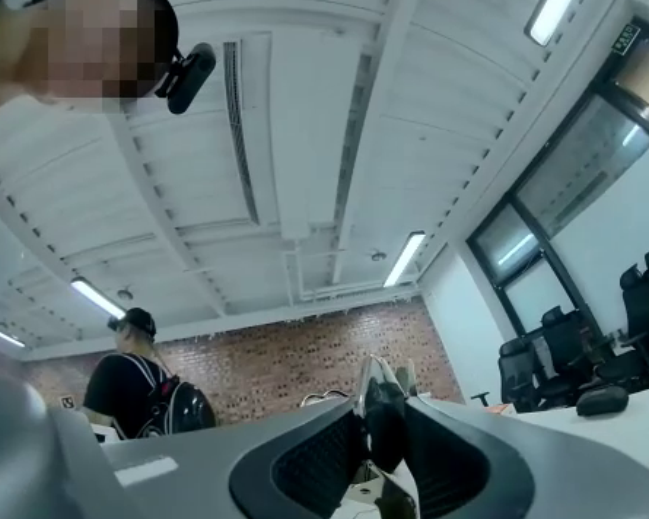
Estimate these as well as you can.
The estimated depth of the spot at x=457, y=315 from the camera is 282cm.
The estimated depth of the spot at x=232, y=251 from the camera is 267cm.
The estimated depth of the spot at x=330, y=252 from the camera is 265cm.
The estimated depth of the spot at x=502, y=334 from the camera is 200cm.
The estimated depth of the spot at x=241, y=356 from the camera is 310cm.
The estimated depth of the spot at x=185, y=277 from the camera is 283cm.
